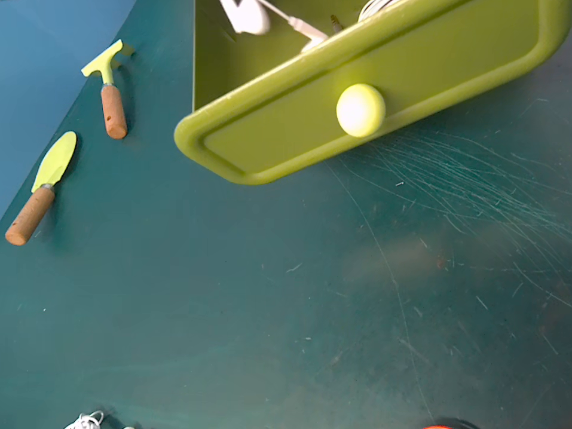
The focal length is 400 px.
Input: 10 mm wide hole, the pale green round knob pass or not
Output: No.
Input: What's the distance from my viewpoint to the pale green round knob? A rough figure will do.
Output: ~193 mm.
